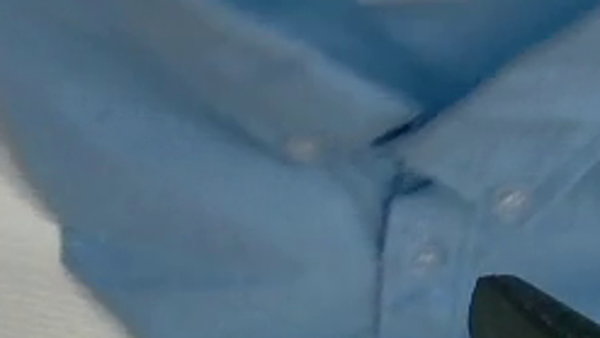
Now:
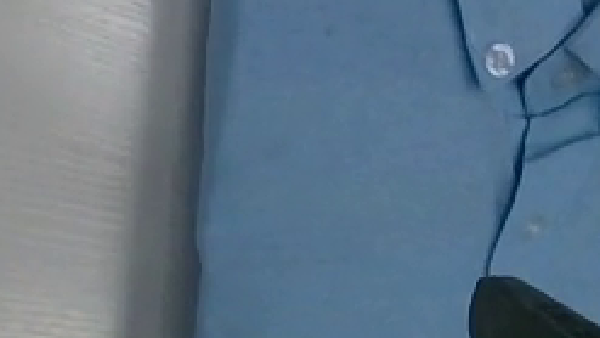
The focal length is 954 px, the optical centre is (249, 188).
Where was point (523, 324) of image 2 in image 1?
on the gripper
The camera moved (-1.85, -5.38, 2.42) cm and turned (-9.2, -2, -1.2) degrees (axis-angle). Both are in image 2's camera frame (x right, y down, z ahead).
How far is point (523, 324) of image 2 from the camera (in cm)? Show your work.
Match in image 1: it moves with the camera, so can't triangulate
Depth ≈ 12.3 cm
